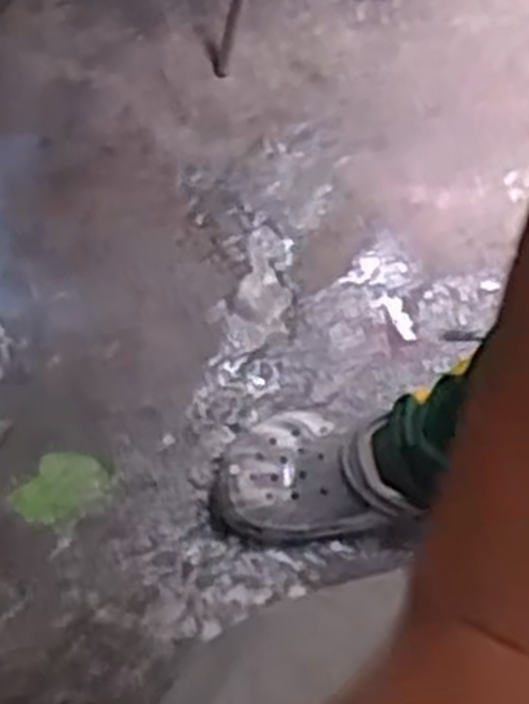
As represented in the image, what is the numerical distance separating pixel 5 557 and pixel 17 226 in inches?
14.06

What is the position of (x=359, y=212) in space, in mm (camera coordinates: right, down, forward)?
(104, -156, 1294)

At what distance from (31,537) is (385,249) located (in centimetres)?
48.9

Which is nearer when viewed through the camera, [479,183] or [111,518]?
[111,518]

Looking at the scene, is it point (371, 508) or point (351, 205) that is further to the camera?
point (351, 205)

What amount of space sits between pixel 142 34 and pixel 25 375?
0.429 meters

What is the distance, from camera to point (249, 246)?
49.93 inches

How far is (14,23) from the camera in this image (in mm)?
1307

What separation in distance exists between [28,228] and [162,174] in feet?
0.527

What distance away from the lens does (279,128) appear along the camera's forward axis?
1.301m

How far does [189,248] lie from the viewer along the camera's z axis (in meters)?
1.258

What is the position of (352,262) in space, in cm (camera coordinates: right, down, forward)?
(9.5, -9.9, 126.9)

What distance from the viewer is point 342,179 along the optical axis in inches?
51.38

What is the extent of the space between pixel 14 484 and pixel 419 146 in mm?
585

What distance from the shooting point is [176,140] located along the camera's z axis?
128.9 cm

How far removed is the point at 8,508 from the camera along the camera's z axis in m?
1.156

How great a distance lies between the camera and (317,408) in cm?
120.7

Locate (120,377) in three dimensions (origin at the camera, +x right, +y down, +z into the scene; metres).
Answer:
(-0.152, 0.026, 1.208)

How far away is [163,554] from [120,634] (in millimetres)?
88

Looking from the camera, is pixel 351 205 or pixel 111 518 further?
pixel 351 205

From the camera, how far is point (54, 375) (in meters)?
1.202
